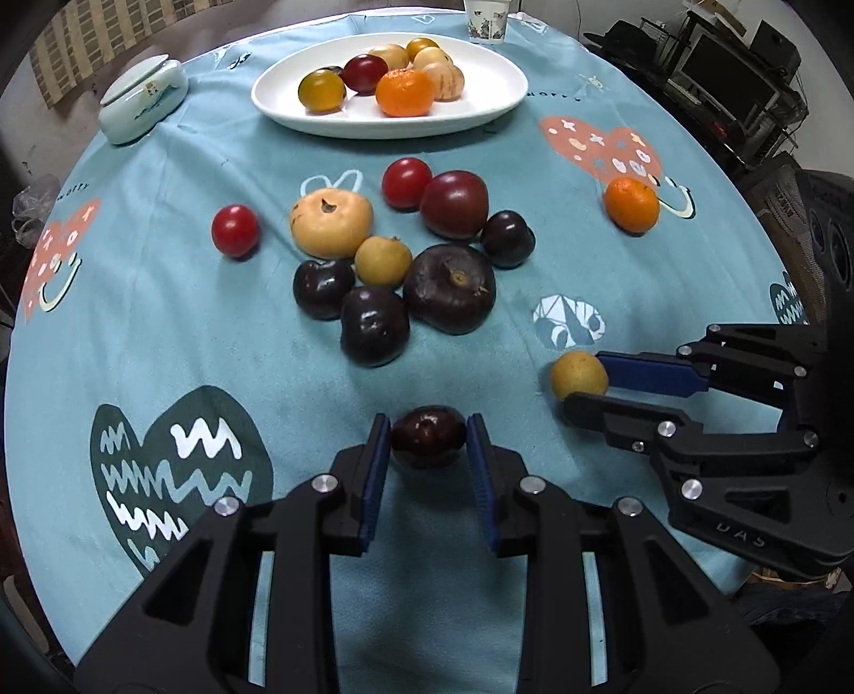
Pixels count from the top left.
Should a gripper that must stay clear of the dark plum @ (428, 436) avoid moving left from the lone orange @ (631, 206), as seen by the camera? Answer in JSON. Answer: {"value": "yes"}
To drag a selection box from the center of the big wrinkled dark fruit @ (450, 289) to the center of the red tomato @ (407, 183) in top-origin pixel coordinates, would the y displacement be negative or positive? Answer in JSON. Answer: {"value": "negative"}
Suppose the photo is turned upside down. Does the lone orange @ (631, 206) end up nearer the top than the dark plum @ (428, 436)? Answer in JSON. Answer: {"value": "no"}
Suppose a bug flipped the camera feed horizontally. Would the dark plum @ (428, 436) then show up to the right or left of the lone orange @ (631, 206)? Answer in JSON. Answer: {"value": "right"}
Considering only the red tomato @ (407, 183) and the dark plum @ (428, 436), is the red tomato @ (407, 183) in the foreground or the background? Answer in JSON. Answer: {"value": "the background"}
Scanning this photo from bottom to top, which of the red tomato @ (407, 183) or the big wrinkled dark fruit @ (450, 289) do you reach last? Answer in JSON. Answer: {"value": "the red tomato"}
